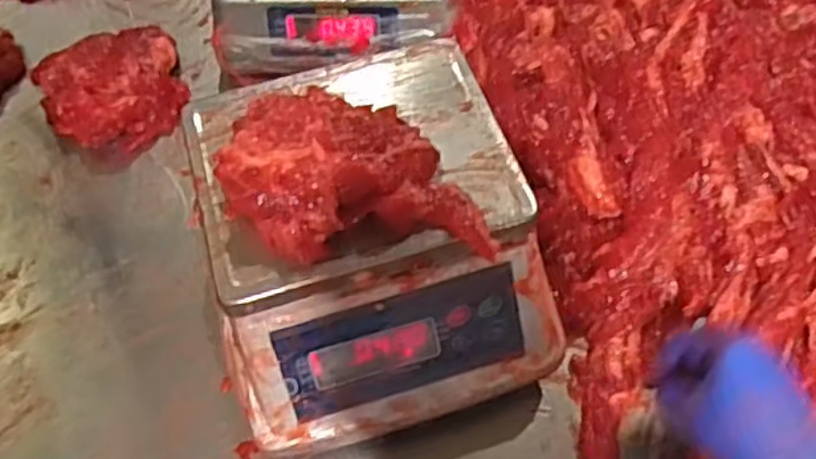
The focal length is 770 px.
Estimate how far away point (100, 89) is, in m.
0.711
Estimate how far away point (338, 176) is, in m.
0.463
